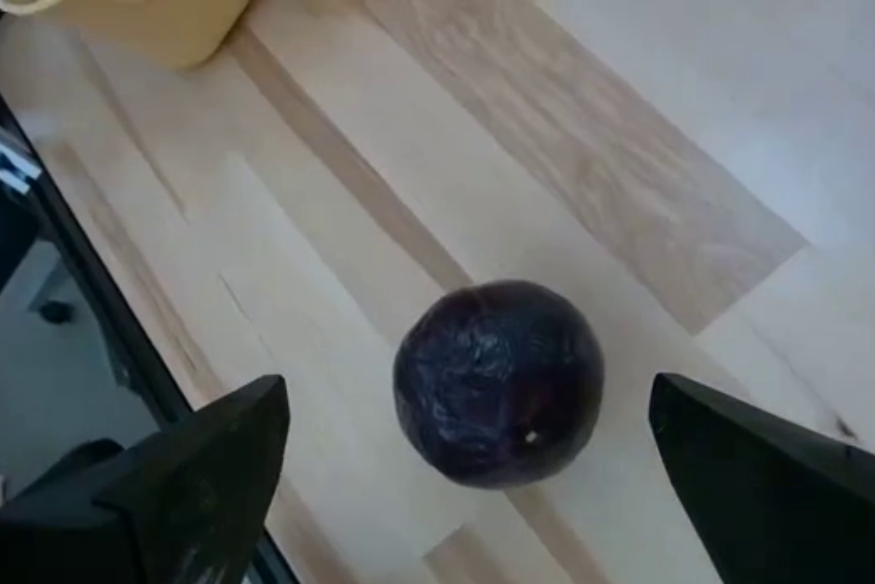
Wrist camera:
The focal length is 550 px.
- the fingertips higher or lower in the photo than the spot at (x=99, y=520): higher
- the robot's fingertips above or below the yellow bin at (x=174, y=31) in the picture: below
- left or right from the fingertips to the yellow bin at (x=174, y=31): left
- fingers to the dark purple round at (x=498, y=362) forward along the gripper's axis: 4.4 cm
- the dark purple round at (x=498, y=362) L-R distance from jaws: right by 1.2 cm
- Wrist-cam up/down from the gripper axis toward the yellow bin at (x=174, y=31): up
